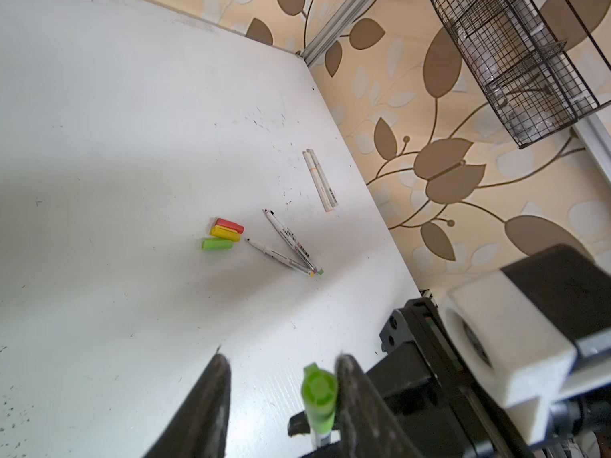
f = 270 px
Would pushing the lime green pen cap at pixel (211, 243) to the right, as seen from the camera, move it toward the stubby lime green plastic cap at pixel (321, 386)?
Yes
Which object has less sideways clearance from the picture's left border, the lime green pen cap at pixel (211, 243) or the stubby lime green plastic cap at pixel (321, 386)?
The lime green pen cap
Would the lime green pen cap at pixel (211, 243) need a longer hook than the stubby lime green plastic cap at pixel (321, 386) to pull it in to the camera?
Yes
In a camera coordinate system whose z axis points into the scene, would the lime green pen cap at pixel (211, 243) sit at a lower z than the stubby lime green plastic cap at pixel (321, 386)?
No
